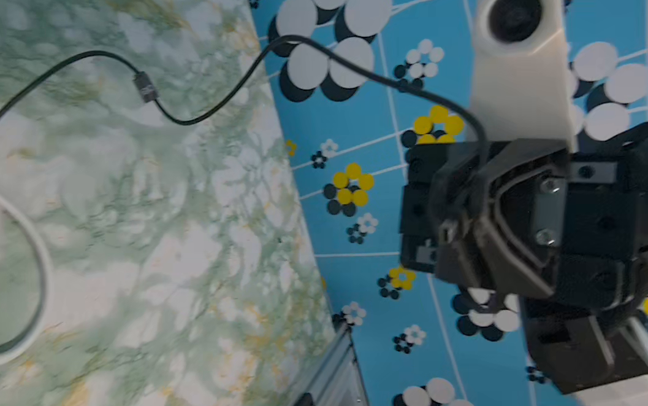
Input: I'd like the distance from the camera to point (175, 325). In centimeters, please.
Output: Estimated at 40.9 centimeters.
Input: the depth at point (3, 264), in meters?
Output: Looks like 0.257 meters.
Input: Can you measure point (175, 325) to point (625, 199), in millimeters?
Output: Approximately 368 millimeters.
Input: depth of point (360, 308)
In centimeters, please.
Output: 81.2 centimeters from the camera.
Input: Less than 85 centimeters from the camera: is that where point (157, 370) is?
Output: Yes.
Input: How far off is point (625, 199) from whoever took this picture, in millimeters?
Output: Around 209 millimeters.
